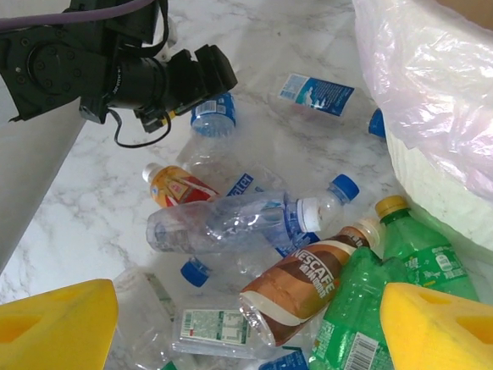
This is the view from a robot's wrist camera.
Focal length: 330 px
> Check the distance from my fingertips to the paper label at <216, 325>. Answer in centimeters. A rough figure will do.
Approx. 27cm.
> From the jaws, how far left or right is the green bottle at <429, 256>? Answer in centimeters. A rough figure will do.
16cm right.
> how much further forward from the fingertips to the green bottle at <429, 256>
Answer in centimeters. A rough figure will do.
Approx. 16cm.
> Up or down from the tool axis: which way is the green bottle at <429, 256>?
Down.
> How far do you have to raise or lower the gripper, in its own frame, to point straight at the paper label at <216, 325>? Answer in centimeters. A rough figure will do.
21cm down.
